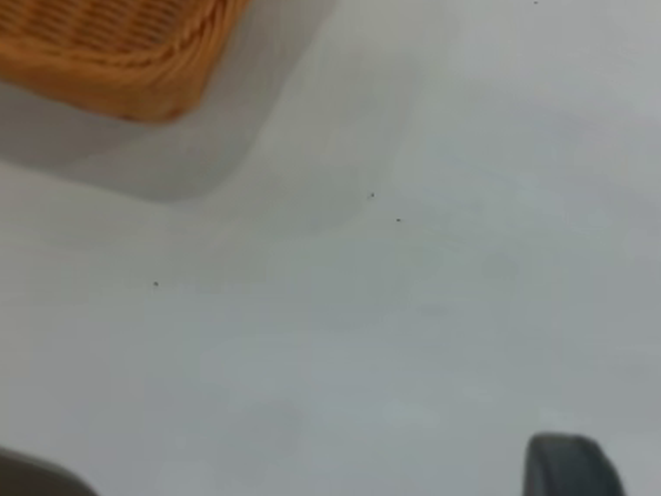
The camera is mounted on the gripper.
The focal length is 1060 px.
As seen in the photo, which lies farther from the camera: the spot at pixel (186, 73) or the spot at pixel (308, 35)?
the spot at pixel (308, 35)
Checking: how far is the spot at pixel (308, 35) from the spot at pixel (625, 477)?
approx. 24.6 centimeters
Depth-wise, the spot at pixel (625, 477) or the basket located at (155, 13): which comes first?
the spot at pixel (625, 477)
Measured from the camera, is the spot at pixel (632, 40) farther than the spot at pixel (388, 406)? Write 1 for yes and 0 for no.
1
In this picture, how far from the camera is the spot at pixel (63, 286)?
approx. 44.8 centimeters
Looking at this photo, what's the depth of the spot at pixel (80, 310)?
approx. 44.4 centimeters
